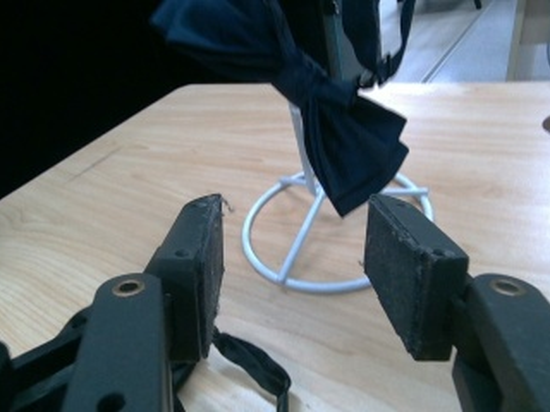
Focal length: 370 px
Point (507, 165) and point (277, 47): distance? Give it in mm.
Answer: 223 millimetres
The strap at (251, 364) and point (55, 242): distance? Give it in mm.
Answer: 252 millimetres
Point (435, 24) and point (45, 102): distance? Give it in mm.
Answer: 2529 millimetres
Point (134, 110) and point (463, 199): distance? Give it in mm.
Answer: 1253 millimetres
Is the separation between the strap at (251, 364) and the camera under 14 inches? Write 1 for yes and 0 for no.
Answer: 1
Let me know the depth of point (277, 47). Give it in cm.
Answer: 14.3 centimetres
